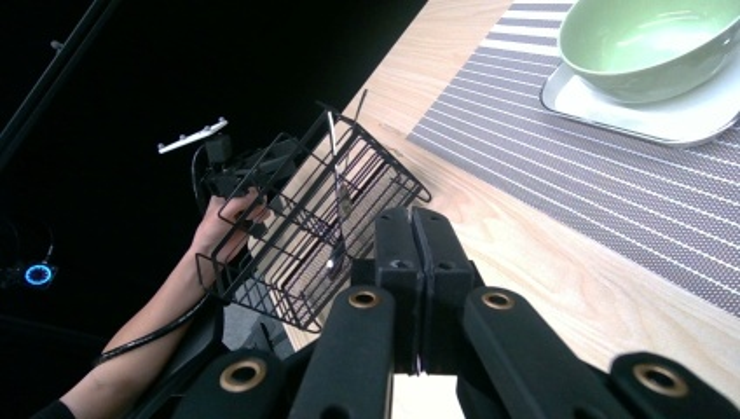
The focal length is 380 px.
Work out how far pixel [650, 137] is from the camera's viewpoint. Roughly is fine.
It's roughly 28 centimetres from the lens.

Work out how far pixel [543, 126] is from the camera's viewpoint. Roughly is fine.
It's roughly 36 centimetres from the lens.

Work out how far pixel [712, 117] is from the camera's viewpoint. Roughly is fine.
It's roughly 27 centimetres from the lens.

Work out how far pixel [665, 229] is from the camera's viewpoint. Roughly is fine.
It's roughly 26 centimetres from the lens.

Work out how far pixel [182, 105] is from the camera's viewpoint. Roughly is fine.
It's roughly 107 centimetres from the lens.

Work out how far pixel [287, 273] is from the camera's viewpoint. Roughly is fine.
It's roughly 52 centimetres from the lens.

